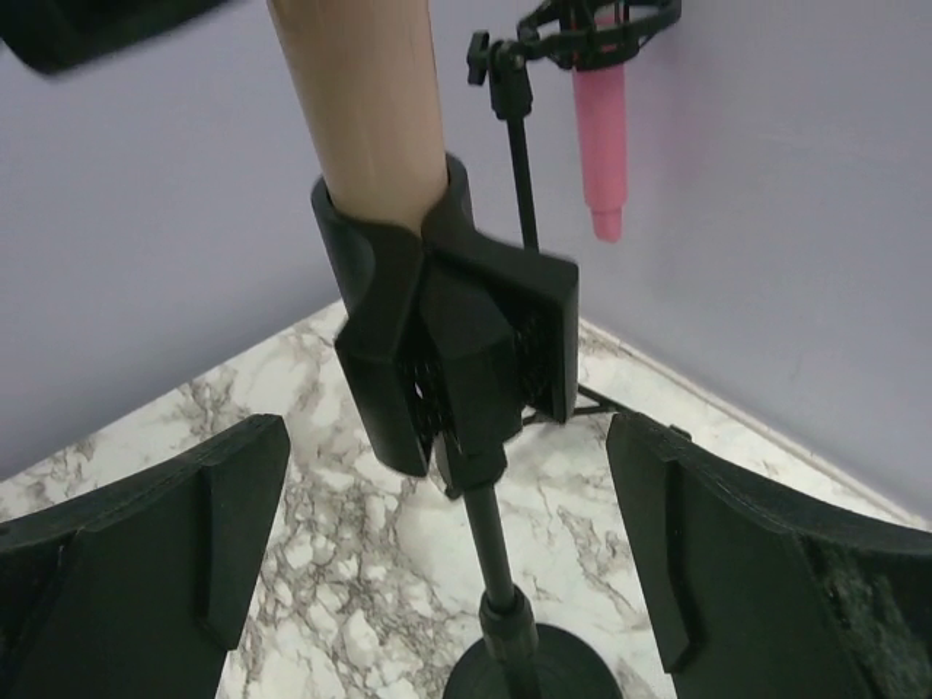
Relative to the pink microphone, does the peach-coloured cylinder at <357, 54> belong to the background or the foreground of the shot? The foreground.
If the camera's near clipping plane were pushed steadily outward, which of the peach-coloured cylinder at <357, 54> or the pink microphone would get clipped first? The peach-coloured cylinder.
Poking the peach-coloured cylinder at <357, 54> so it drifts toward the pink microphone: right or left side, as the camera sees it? Left.
